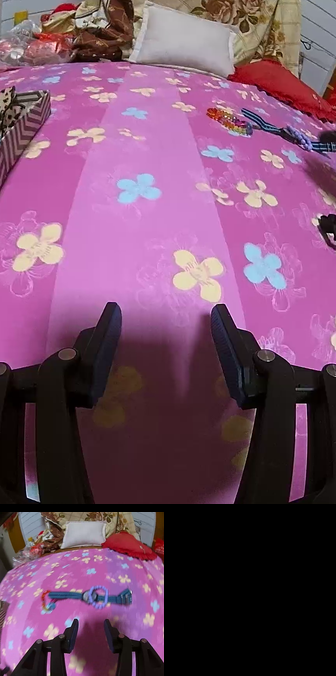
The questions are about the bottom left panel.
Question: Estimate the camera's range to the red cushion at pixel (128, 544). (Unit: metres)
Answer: 0.362 m

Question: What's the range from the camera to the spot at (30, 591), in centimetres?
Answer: 27.7 cm

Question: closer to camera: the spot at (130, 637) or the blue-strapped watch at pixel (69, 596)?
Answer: the spot at (130, 637)

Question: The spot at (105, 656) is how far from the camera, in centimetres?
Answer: 11.5 cm

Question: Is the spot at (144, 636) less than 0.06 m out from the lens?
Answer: no

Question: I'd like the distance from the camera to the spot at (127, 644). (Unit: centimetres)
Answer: 5.2 cm

